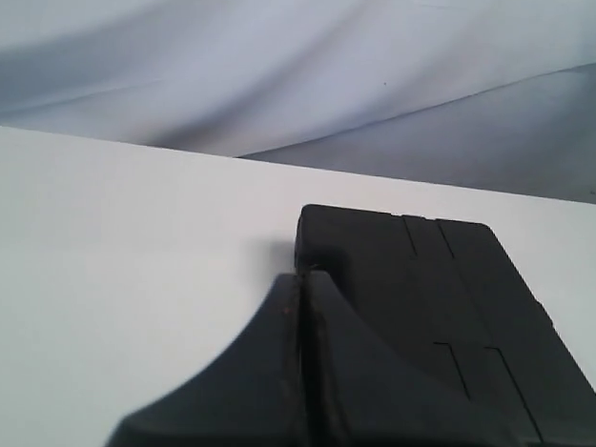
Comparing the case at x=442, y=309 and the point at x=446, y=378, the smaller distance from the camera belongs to the point at x=446, y=378.
